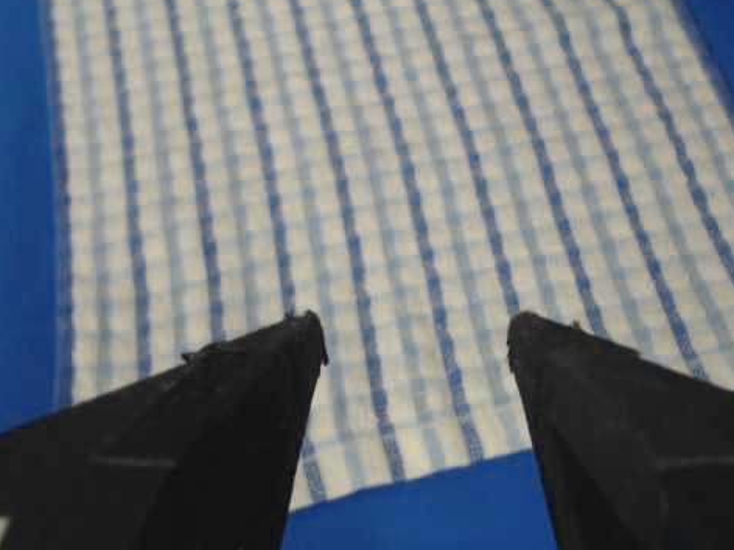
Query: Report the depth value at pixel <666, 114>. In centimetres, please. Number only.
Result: 39.2
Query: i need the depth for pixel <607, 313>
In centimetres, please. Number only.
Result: 34.6
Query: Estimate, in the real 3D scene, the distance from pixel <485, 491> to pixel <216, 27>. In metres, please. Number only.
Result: 0.237
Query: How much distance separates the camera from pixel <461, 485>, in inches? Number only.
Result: 12.5
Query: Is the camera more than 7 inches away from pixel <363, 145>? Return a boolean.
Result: True
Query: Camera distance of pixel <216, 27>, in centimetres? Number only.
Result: 43.9
